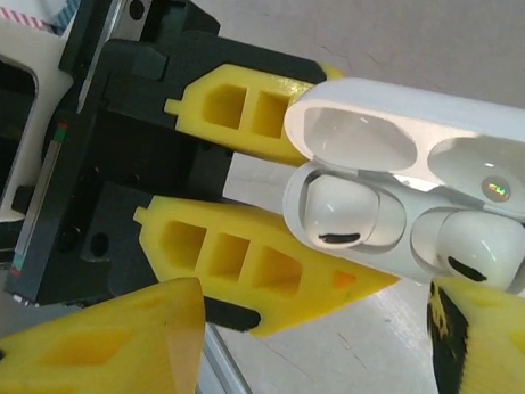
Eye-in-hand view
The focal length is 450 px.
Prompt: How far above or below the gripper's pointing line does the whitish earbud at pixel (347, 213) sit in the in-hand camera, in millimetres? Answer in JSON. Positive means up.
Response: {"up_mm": 18}

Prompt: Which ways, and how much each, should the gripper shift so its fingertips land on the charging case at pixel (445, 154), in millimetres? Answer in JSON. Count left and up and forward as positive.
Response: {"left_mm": -26, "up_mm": 30, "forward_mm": 9}

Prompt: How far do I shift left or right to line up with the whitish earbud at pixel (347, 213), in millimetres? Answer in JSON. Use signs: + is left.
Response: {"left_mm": -7}

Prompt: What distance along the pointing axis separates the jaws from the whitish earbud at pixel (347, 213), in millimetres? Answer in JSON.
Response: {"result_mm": 7}

